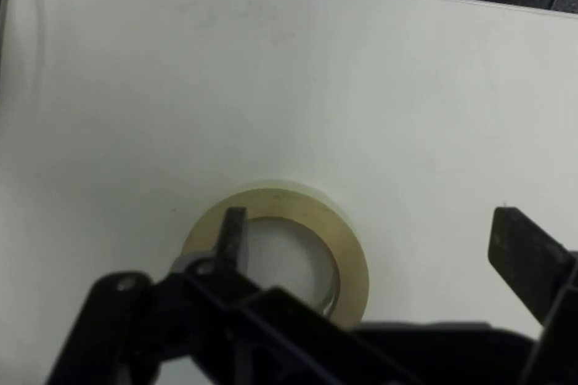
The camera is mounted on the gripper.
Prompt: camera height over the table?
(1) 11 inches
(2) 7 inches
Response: 1

